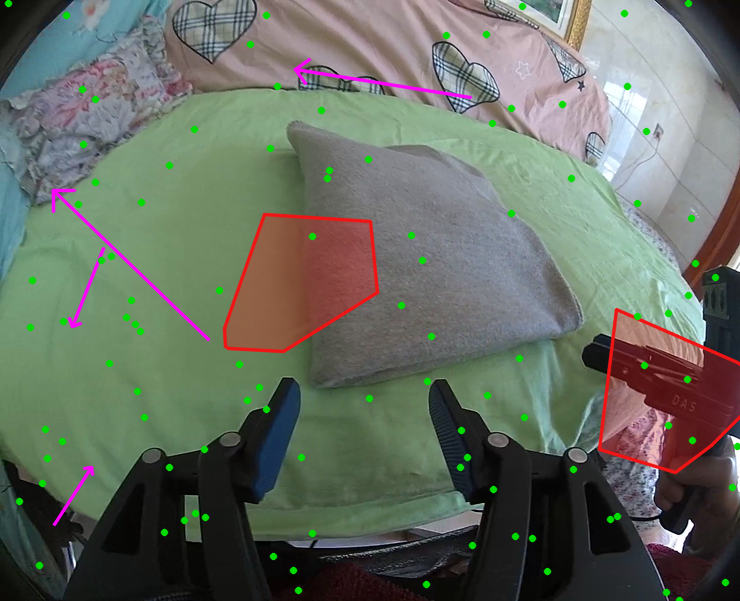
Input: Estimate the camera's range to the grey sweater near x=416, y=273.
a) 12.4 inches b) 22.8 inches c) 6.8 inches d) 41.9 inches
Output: c
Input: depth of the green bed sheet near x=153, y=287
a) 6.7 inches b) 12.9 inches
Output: a
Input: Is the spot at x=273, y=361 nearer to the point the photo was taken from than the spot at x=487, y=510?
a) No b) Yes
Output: a
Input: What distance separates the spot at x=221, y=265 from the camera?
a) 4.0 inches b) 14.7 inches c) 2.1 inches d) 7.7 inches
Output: d
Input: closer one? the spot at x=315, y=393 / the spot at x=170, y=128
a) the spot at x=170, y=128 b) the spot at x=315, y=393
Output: b
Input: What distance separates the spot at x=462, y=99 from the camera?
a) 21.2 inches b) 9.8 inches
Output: a
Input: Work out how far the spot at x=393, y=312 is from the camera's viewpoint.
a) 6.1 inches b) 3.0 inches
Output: a
